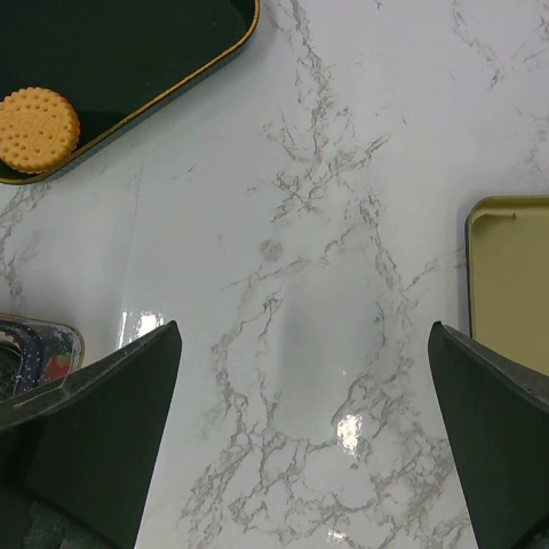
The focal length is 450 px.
Input: Using the dark tray @ (120, 57) as the anchor, say whether the orange cookie is right or left of it in the image.
Output: Left.
Input: Would the fingertips move past the dark tray @ (120, 57) with the gripper advancing 90 mm? Answer yes or no.
Output: No.
Input: Would a 400 mm forward shift leave the gripper's fingertips beyond the orange cookie? Answer yes or no.
Output: Yes.
